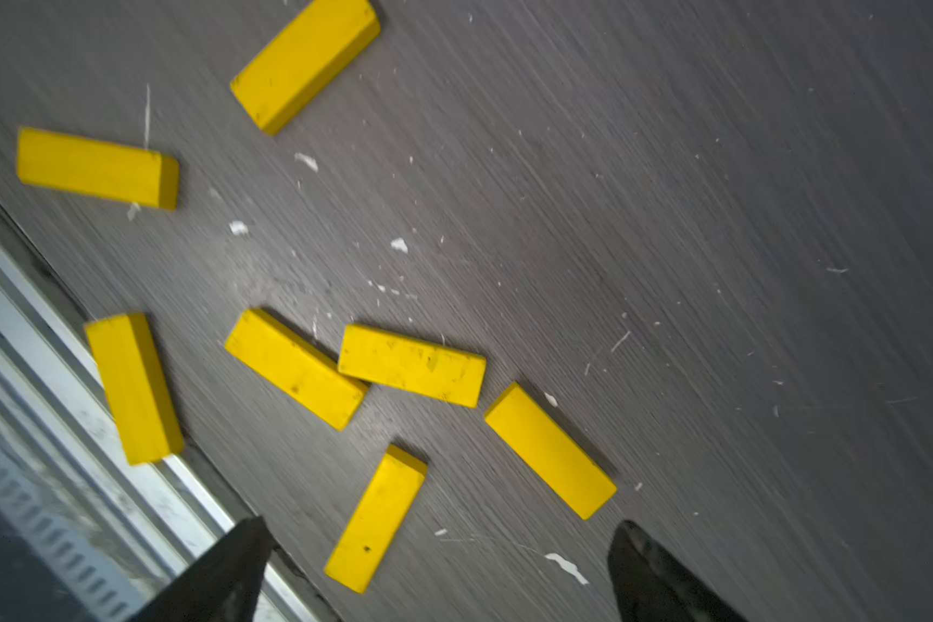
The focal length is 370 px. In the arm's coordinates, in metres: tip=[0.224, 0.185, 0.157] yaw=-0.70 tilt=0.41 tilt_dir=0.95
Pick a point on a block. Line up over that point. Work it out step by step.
Block: pixel (332, 30)
Where the gripper would land: (463, 404)
Gap right in the image ≈ -0.076 m
Gap up in the image ≈ 0.200 m
Image right, in the arm's axes = (cos(yaw), sin(yaw)) = (cos(-0.70), sin(-0.70)) = (0.765, -0.644)
Image up, in the arm's axes = (-sin(yaw), cos(yaw)) = (0.644, 0.765)
Move = gap right · image right + gap up · image up = -0.076 · (0.765, -0.644) + 0.200 · (0.644, 0.765) = (0.071, 0.202) m
Goal = tip + move = (0.224, 0.185) + (0.071, 0.202) = (0.295, 0.387) m
Distance to move = √(0.071² + 0.202²) = 0.214 m
Lined up before the move (within 0.02 m)? 0.214 ≥ 0.02, so no
